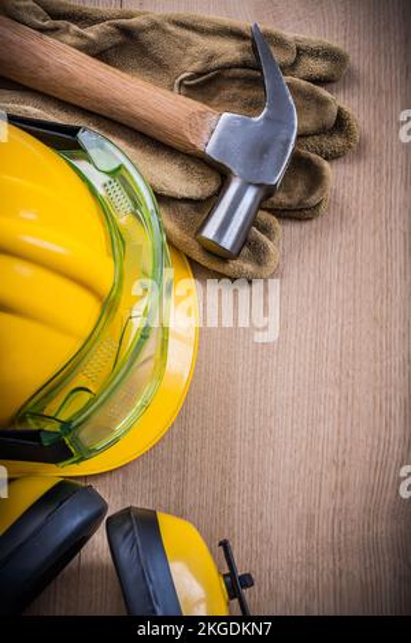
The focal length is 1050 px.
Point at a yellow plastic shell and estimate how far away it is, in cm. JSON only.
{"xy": [192, 569], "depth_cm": 56.8}
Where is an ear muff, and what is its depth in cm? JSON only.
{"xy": [170, 567], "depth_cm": 55.8}
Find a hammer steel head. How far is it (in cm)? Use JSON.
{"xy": [250, 159], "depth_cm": 61.8}
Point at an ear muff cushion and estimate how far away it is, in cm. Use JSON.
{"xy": [141, 562], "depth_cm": 55.0}
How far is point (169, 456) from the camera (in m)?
0.640
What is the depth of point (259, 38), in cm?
63.0
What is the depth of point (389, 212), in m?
0.663
